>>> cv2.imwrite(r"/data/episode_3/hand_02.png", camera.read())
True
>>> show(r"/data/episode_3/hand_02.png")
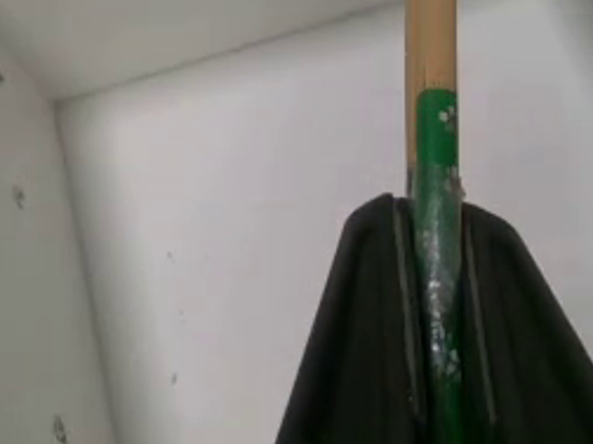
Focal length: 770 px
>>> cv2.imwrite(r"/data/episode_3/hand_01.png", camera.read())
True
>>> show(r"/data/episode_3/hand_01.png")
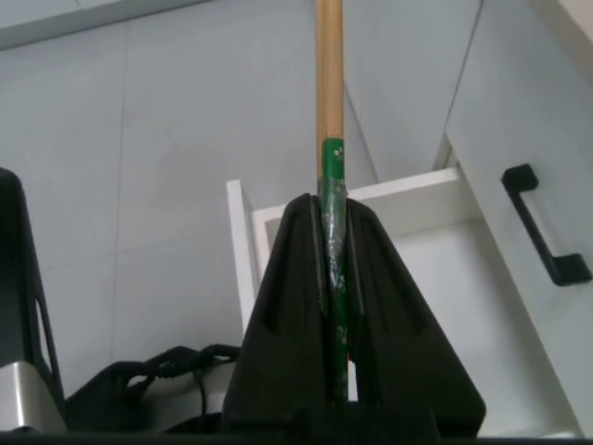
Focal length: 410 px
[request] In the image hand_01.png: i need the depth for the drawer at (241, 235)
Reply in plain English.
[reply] 19.5 inches.
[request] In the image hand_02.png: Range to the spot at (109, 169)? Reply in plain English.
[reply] Close to 16.2 inches.
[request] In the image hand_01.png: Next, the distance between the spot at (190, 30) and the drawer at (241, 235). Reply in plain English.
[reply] I'd say 53.4 inches.
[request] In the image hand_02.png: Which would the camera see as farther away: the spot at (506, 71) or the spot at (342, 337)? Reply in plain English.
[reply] The farther one is the spot at (506, 71).
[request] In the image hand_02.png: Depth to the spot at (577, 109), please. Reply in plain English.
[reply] Close to 15.7 inches.
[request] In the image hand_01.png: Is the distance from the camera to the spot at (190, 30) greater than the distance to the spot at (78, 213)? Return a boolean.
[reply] true
